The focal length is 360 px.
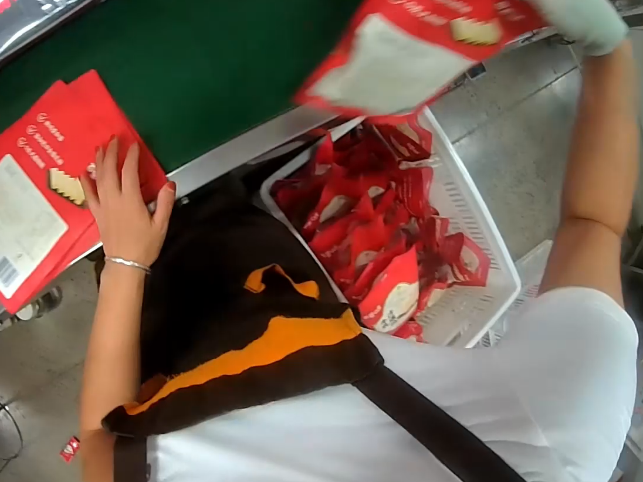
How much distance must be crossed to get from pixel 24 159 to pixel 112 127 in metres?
0.147

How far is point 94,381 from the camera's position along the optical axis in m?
0.323

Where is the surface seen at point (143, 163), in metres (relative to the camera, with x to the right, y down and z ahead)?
(-0.230, -0.103, 0.423)

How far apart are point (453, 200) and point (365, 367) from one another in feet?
2.801

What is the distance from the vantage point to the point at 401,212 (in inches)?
42.82

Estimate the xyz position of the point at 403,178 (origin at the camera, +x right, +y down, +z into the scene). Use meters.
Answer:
(0.235, -0.177, 0.999)

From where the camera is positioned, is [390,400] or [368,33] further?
[368,33]

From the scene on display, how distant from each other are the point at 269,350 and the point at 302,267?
28.9 centimetres

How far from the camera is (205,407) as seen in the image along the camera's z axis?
228mm

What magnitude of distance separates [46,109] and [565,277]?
2.101 feet

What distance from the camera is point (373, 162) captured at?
97.5 cm

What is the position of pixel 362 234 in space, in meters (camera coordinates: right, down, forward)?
(0.089, -0.014, 0.782)

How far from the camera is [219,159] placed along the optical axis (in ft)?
1.567

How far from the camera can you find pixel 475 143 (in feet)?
4.516

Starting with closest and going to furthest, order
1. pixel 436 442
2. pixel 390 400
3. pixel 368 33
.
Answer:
pixel 436 442, pixel 390 400, pixel 368 33

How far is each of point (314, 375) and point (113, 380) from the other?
0.251m

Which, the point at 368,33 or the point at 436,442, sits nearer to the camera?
the point at 436,442

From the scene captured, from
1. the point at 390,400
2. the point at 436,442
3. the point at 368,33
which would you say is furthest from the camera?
the point at 368,33

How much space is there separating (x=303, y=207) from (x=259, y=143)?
298 mm

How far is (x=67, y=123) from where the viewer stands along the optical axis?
15.33 inches

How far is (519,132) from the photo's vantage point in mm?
1438

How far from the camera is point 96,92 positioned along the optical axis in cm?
40.1
